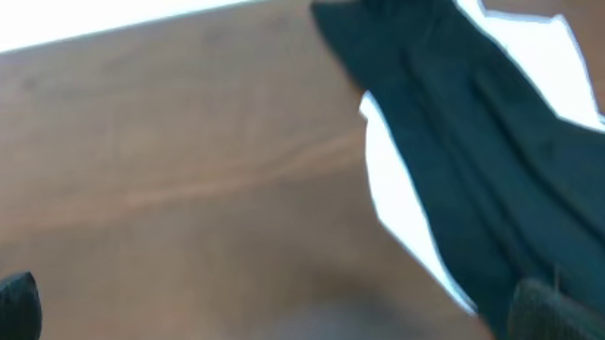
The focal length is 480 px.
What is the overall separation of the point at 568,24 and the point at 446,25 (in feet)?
0.490

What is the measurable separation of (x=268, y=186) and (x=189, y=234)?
8.3 cm

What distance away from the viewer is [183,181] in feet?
1.484

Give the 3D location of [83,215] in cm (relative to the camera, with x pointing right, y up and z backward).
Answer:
(-20.4, -4.2, -43.4)

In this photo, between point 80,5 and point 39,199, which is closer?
point 39,199

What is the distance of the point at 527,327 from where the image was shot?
94mm

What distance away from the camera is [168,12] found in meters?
0.653

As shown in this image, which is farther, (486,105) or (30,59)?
(30,59)

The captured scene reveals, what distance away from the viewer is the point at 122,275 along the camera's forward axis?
39.0 cm

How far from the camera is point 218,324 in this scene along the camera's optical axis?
14.11 inches

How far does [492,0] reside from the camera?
2.011 ft

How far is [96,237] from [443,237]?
0.295 metres

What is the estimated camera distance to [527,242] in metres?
0.357

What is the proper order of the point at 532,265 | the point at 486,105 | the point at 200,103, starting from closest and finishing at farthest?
the point at 532,265 → the point at 486,105 → the point at 200,103

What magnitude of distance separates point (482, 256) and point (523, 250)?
0.093ft

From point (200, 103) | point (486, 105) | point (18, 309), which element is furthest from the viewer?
point (200, 103)

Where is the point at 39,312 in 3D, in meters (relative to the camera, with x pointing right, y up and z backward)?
(-0.053, -0.029, -0.094)

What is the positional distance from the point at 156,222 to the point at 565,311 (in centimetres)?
38.3

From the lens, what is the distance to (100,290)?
383 millimetres

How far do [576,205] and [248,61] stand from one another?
1.223 ft

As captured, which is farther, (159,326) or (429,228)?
(429,228)

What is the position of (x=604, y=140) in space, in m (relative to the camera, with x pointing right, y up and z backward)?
(0.258, 0.026, -0.422)

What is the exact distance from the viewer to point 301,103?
20.15 inches
